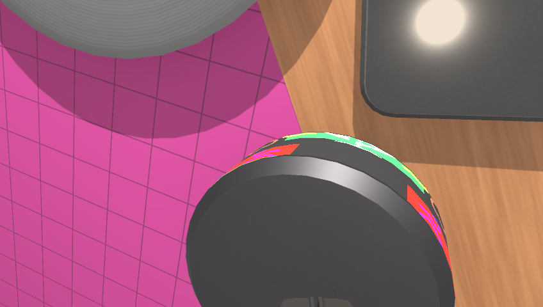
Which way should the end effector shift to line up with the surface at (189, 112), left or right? left
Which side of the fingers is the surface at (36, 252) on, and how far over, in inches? 5.7 inches left
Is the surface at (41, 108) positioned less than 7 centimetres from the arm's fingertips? no
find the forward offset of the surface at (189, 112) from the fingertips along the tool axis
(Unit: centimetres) 6.8 centimetres
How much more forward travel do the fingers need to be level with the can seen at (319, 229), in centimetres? 1.6 centimetres
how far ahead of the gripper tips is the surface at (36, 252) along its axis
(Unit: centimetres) 10.4 centimetres
